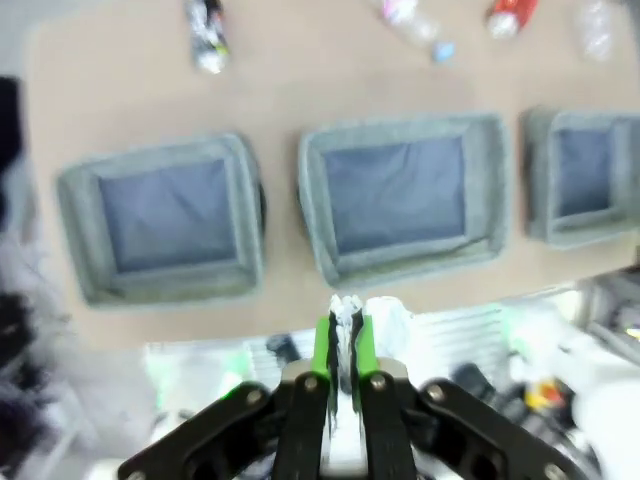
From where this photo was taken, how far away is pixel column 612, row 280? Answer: 1540 mm.
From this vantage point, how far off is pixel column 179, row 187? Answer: 495 mm.
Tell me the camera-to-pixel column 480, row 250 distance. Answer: 522 mm.
